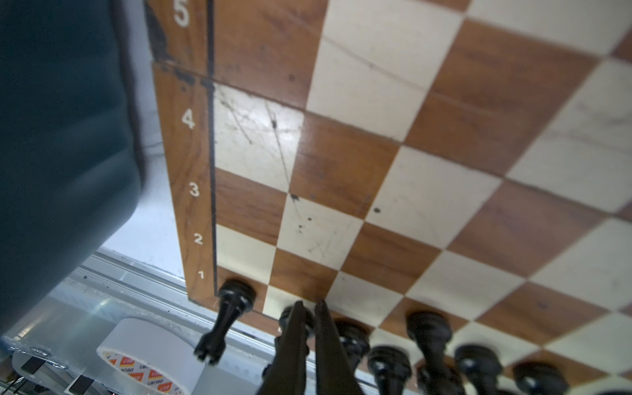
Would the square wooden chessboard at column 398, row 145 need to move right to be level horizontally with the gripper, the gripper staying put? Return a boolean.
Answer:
False
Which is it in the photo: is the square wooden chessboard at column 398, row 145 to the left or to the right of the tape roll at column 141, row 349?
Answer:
right
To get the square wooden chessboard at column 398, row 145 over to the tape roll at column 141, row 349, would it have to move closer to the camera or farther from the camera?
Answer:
farther
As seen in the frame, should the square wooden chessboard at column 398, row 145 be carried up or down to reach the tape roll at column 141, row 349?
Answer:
down
